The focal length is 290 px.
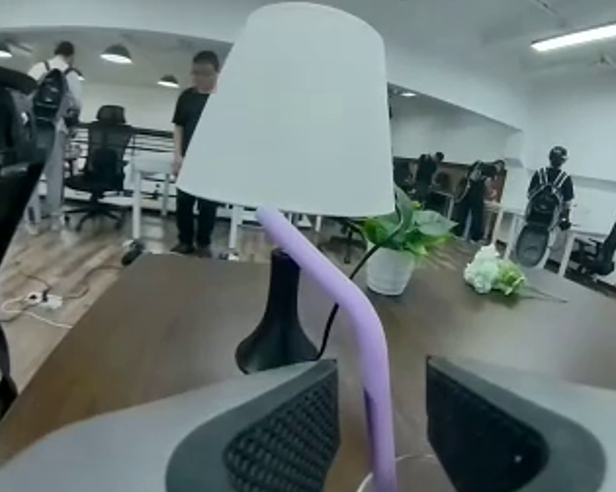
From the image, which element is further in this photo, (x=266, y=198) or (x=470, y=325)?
(x=470, y=325)

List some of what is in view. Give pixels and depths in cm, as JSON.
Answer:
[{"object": "lilac bendy straw", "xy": [374, 368], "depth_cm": 9.0}]

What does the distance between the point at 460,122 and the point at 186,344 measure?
5.696 meters

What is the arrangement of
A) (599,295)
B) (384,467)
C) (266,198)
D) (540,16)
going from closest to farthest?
(384,467) → (266,198) → (599,295) → (540,16)

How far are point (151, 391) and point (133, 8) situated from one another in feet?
13.708

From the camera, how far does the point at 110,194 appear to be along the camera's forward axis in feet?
10.967

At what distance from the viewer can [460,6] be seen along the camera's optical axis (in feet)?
9.366

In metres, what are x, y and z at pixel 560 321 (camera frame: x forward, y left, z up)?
(0.477, -0.520, -0.176)

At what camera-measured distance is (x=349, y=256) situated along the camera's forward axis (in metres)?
2.901

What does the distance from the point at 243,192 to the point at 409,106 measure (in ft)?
20.286

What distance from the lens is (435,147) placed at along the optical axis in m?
5.054

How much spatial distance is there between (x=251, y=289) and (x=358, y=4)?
399.9 centimetres

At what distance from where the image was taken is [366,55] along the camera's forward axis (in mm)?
225

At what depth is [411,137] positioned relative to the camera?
5.392 metres

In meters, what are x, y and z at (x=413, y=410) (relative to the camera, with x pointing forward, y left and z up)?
(0.286, -0.106, -0.181)

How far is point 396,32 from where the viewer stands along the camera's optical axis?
10.353 ft

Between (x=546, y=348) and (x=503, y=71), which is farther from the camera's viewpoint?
(x=503, y=71)

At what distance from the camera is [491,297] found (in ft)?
1.932
